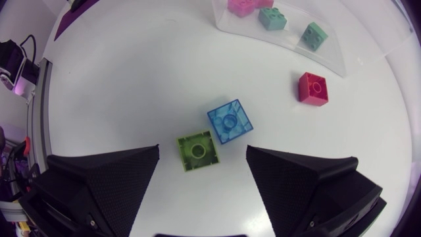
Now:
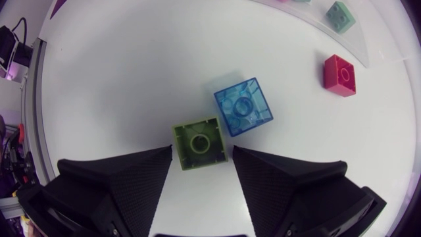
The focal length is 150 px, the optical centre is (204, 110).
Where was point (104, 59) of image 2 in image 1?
[114, 84]
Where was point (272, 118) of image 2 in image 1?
[252, 129]
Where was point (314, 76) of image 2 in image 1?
[289, 92]
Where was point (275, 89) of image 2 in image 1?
[255, 106]
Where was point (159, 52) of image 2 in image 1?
[162, 81]
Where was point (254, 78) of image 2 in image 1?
[237, 99]
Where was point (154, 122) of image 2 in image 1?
[160, 136]
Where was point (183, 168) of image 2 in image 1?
[185, 170]
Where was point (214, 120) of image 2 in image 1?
[208, 132]
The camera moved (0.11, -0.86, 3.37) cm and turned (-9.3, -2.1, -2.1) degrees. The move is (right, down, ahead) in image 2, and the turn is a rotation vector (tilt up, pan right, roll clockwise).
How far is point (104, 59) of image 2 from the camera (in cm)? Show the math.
Match in image 1: (114, 84)
Lens distortion: too large to triangulate
Depth by eye ≈ 13.8 cm
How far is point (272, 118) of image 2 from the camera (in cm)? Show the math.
Match in image 1: (252, 129)
Lens distortion: too large to triangulate
Depth by eye ≈ 9.2 cm
